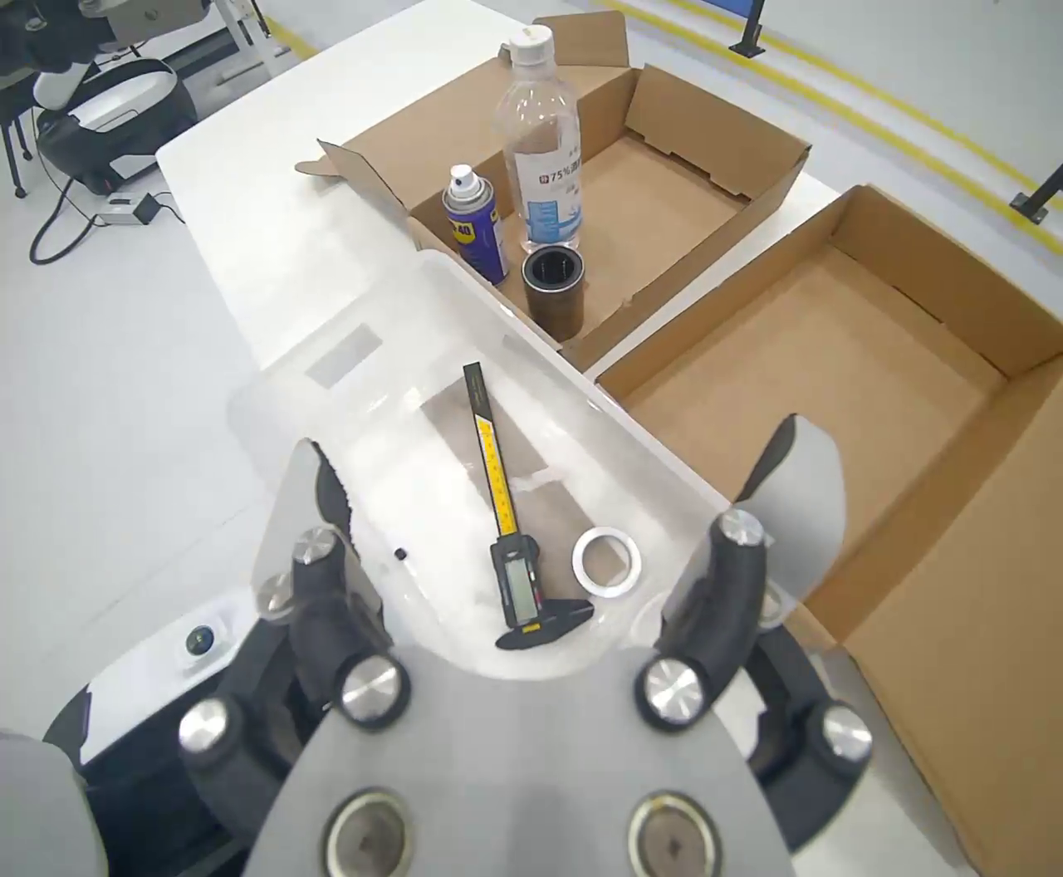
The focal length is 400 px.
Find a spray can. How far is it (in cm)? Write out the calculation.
Pixel: (470, 205)
Edge pixels: (453, 229), (500, 219)
Apparent size = √((500 - 453)² + (229 - 219)²) = 48 px
Physical size ≈ 4.1 cm
Distance = focal length × physical size / apparent size = 400 × 4.1 / 48 = 34.2 cm
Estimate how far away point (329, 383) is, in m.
0.33
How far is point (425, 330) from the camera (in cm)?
36.2
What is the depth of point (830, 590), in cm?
26.2
